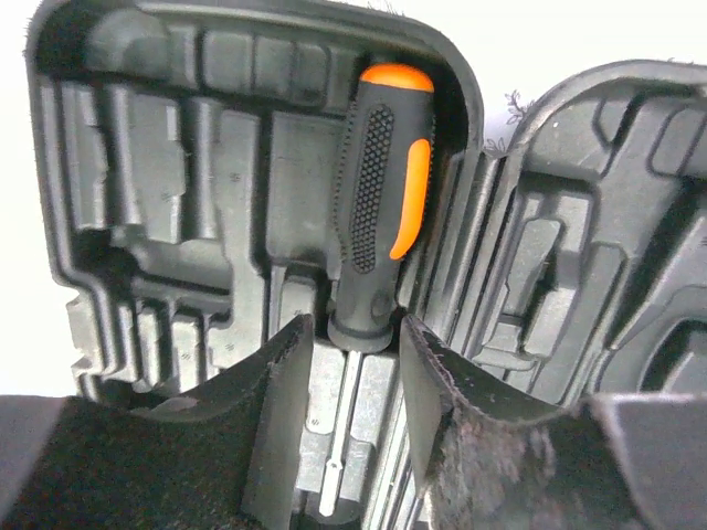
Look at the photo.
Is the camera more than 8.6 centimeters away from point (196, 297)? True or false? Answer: true
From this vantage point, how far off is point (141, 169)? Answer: 15.3 centimeters
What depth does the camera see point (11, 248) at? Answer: 20.7 centimeters
